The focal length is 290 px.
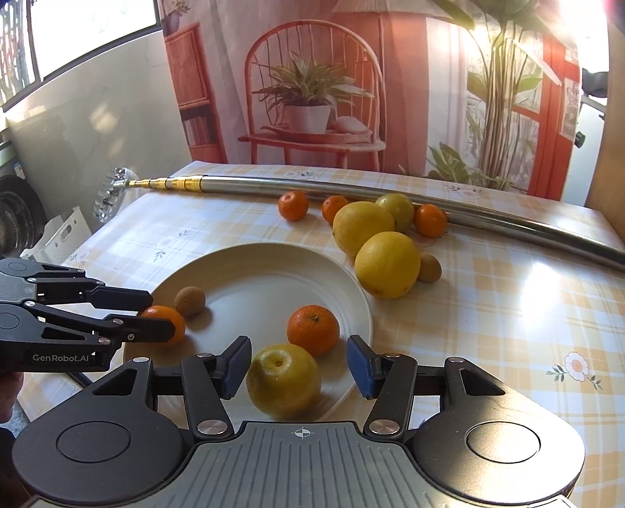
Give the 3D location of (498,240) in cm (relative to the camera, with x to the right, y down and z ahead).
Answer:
(23.8, -4.0, 28.9)

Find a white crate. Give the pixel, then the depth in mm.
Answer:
(59, 238), 856 mm

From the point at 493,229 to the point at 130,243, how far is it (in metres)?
0.488

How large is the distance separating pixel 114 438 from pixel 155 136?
1373 millimetres

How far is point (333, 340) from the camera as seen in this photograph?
19.8 centimetres

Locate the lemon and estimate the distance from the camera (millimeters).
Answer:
[283,381], 153 millimeters

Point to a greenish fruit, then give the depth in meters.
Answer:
[397, 209], 0.291 meters

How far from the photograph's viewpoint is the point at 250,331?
23.4 cm

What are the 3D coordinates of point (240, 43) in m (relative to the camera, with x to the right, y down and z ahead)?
(-0.171, -0.658, 0.630)

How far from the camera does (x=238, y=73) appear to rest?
0.705 metres

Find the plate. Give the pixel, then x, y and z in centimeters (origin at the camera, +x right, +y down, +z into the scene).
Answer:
(266, 281), at (-3.2, 0.8, 27.3)

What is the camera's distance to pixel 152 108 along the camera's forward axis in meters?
1.007

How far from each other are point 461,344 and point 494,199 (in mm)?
292

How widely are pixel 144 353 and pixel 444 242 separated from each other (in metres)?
0.320

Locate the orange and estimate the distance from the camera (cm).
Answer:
(179, 325), 21.9 cm

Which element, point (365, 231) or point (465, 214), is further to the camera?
point (465, 214)

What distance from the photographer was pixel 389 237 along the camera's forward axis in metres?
0.234

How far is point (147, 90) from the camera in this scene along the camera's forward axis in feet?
3.109

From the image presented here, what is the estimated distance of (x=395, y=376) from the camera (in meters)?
0.081

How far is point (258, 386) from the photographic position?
0.155 m

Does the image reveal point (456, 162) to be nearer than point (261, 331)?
No

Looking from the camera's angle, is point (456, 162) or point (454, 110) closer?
point (454, 110)
